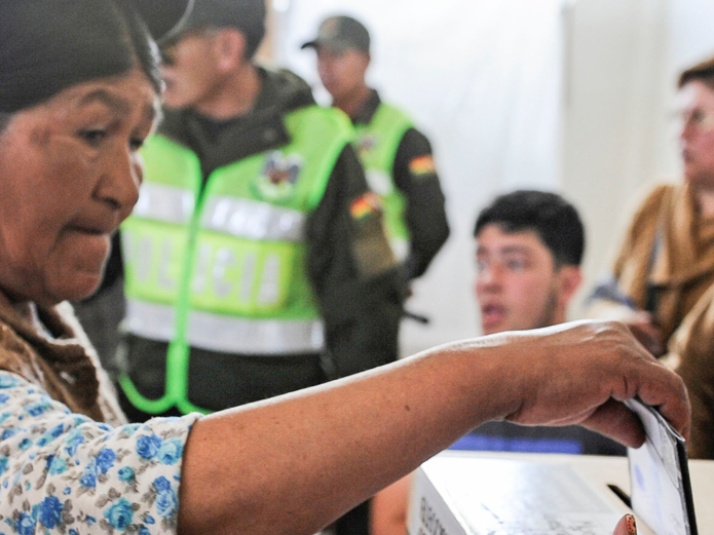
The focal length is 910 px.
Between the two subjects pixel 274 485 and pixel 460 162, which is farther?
pixel 460 162

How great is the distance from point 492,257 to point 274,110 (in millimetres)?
613

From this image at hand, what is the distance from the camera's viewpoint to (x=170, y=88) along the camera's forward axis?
6.53 ft

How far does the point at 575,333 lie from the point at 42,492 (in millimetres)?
417

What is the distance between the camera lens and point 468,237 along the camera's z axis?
4.05 metres

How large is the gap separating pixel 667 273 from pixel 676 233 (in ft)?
0.45

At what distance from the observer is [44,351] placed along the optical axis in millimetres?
929

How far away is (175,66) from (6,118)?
1189 mm

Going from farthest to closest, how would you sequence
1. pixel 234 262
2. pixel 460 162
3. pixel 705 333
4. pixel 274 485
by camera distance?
pixel 460 162
pixel 234 262
pixel 705 333
pixel 274 485

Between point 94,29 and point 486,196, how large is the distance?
10.8 ft

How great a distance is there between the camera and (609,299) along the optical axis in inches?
86.9

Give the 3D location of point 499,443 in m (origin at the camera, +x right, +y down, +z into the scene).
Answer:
(0.27, 0.33, 1.68)

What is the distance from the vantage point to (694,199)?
244 cm

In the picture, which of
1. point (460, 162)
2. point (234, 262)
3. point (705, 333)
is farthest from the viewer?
point (460, 162)

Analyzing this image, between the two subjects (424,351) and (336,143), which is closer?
(424,351)

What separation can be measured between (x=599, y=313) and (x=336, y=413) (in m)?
1.51

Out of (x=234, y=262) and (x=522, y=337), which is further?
(x=234, y=262)

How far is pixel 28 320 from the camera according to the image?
3.30 feet

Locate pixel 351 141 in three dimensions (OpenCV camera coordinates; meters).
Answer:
(-0.01, -0.29, 2.08)

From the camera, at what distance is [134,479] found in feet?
2.02

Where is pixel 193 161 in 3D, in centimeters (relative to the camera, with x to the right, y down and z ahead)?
(-36, -23, 199)

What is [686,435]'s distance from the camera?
796 mm

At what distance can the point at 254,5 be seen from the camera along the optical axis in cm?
203
